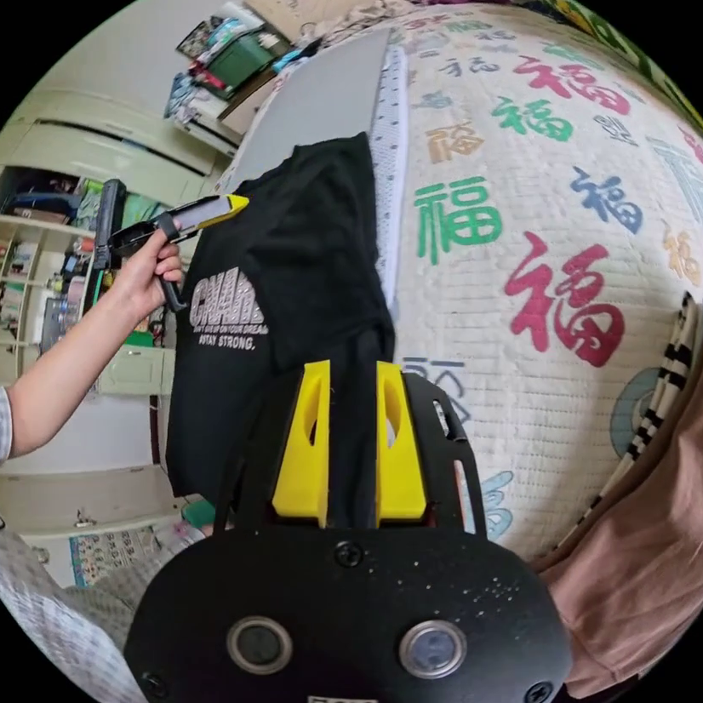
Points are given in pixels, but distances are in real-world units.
Point (216,172) and point (147,353) sit about 1.896 m from each other.
Point (509,485) and point (298,475) sit about 0.203 m from each other.
Point (243,174) and point (196,312) sit about 0.384 m from each other.
Relative to the camera, point (196,312) sits at a depth of 0.475 m.
From where the picture was taken, point (517,537) is about 0.149 m away.
The camera's distance to point (298,475) comes out to 0.064 m.
The camera sees point (216,172) at a depth of 1.834 m.
The camera's distance to point (243,174) comes out to 0.498 m.
